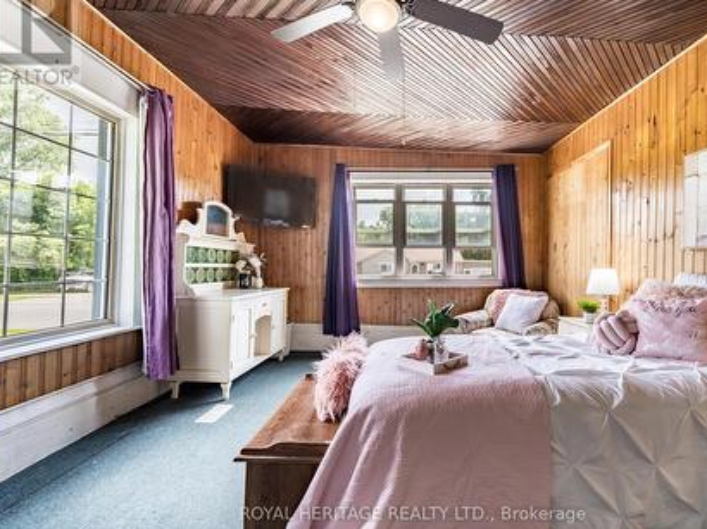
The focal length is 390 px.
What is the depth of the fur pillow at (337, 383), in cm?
166.9
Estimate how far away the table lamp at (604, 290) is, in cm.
313.1
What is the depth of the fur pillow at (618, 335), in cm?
203.5
